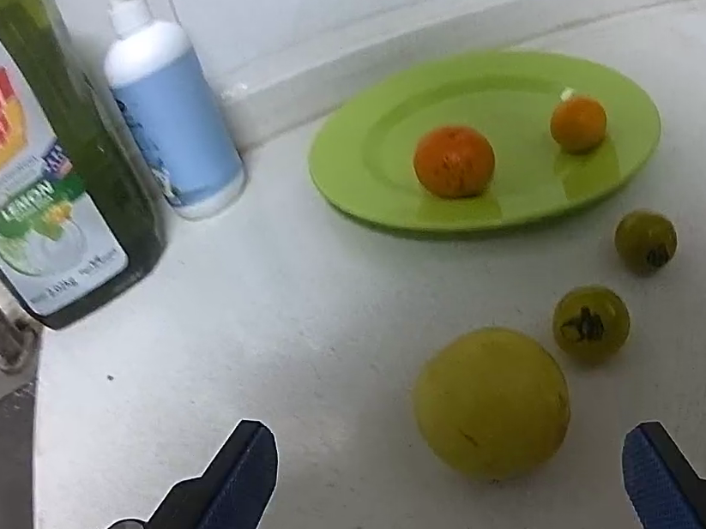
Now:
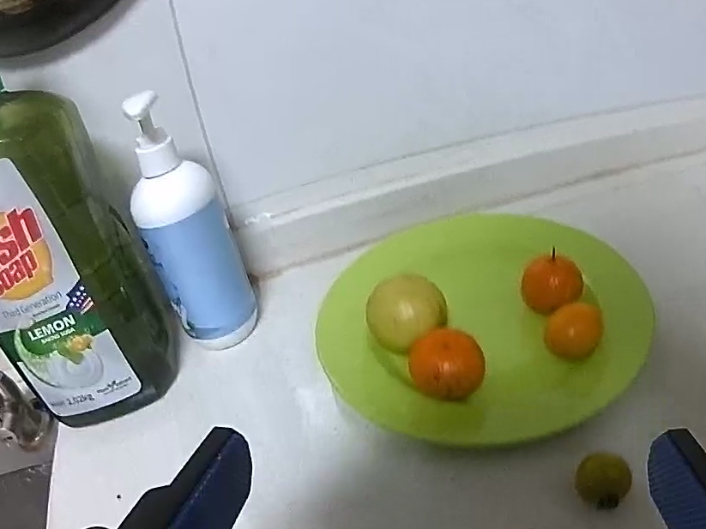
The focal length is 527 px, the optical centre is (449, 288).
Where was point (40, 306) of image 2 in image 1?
[14, 176]
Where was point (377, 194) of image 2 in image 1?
[353, 52]
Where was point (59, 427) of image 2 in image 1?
[43, 335]
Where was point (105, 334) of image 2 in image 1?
[85, 199]
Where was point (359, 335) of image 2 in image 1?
[355, 164]
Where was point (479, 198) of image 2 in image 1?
[455, 51]
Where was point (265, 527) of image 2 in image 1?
[277, 361]
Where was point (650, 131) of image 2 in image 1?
out of view
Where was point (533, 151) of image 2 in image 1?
[503, 2]
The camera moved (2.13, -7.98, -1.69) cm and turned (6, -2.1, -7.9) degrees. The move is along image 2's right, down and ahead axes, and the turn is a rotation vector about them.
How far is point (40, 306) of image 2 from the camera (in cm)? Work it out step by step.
Match in image 1: (14, 176)
Lens distortion: too large to triangulate
Estimated depth ≈ 24.0 cm
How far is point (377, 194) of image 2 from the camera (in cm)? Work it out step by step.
Match in image 1: (353, 52)
Lens distortion: too large to triangulate
Estimated depth ≈ 43.0 cm
